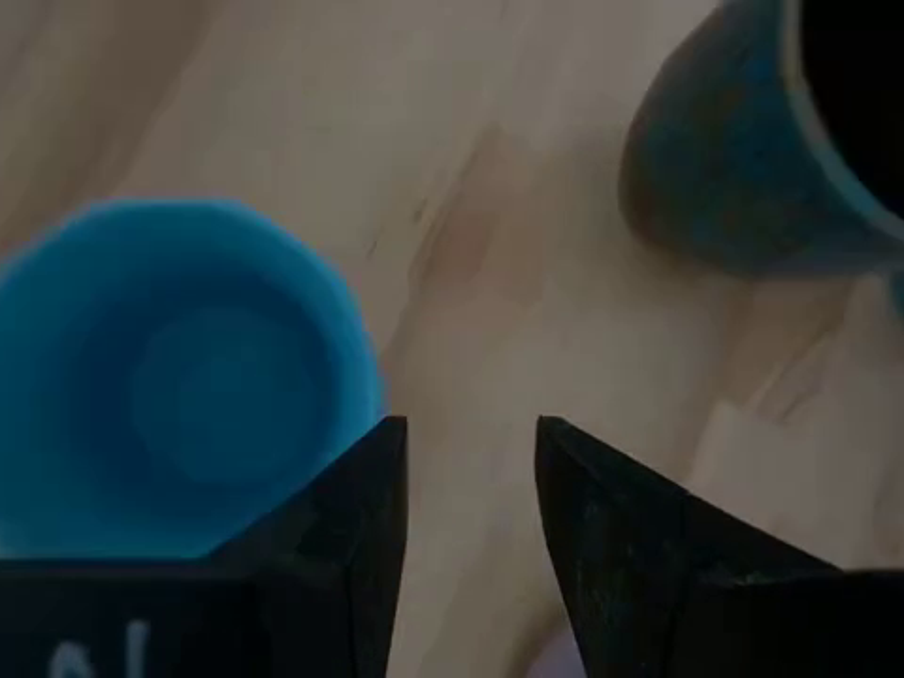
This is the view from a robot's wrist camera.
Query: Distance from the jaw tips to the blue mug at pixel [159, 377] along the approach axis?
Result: Something like 0.097 m.
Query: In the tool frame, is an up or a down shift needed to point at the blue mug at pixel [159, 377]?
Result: Shift down.
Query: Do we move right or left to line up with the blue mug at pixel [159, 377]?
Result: Left!
